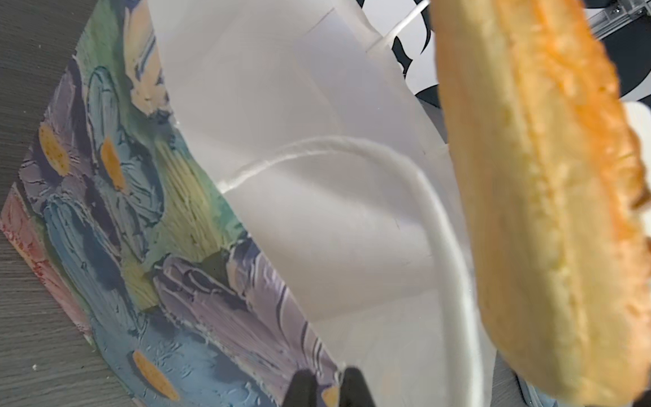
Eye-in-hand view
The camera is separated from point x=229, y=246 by 0.125 m.
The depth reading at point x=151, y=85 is 0.117 m.
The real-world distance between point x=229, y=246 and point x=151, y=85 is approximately 0.054 m.
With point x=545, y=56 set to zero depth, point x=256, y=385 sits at 0.076 m.
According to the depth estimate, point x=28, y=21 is 0.353 m from the camera.
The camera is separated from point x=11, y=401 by 0.265 m.
